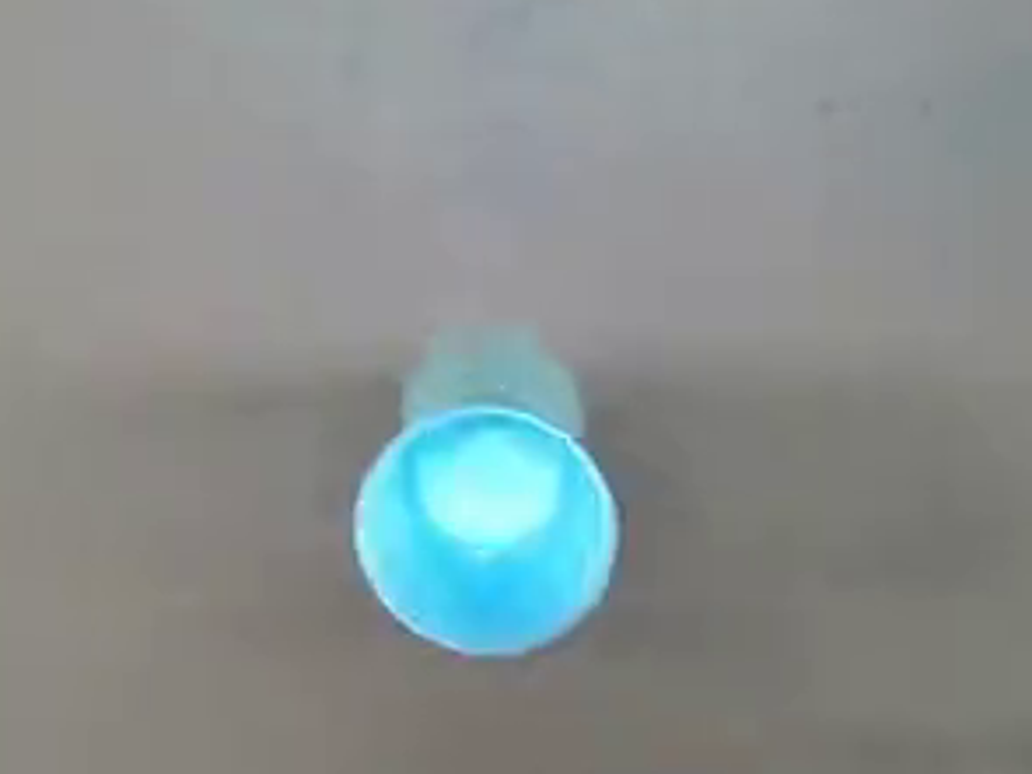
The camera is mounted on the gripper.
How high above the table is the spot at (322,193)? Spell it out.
zero centimetres
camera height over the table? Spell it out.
fifty-six centimetres
